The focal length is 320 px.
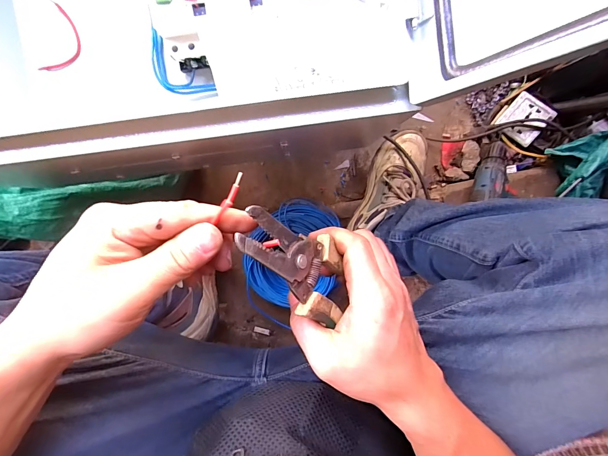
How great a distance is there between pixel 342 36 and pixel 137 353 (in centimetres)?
36.0

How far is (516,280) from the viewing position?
27.5cm

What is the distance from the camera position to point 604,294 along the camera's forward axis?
8.53 inches

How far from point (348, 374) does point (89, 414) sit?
225mm

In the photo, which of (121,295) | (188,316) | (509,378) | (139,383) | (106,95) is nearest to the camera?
(121,295)

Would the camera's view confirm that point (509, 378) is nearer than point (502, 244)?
Yes

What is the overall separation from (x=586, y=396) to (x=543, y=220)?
0.149m

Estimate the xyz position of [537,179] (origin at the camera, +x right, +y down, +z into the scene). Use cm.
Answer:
(50.7, -10.5, 69.1)

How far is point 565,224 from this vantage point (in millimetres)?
276

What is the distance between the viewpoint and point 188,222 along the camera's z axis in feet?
0.606

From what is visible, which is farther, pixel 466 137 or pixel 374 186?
pixel 466 137

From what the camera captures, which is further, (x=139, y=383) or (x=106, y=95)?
(x=106, y=95)

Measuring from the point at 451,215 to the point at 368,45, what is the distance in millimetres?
230

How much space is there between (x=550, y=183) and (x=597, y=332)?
23.07 inches

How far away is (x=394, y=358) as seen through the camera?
0.690 feet

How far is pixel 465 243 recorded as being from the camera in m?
0.362

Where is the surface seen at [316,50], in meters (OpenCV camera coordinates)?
(0.012, -0.176, 0.316)

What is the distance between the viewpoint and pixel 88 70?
0.400 metres

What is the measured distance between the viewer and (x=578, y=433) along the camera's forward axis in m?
0.253

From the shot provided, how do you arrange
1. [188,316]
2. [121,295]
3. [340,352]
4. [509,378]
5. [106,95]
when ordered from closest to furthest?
[121,295]
[340,352]
[509,378]
[106,95]
[188,316]

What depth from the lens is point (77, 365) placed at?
26.1 centimetres

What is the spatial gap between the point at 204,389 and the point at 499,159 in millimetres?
678

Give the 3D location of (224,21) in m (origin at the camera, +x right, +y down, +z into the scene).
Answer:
(-0.077, -0.202, 0.310)
